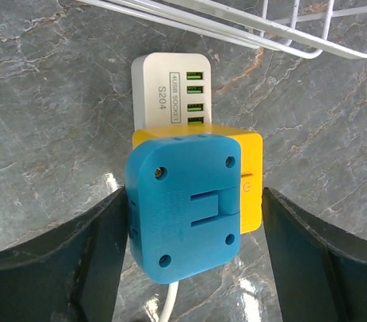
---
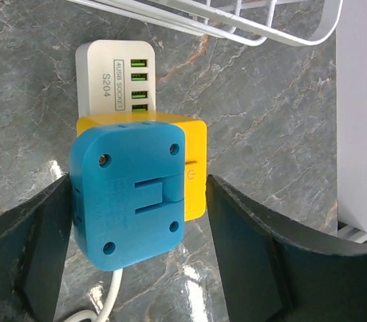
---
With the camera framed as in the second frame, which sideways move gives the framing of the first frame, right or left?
left

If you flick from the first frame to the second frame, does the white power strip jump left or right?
left

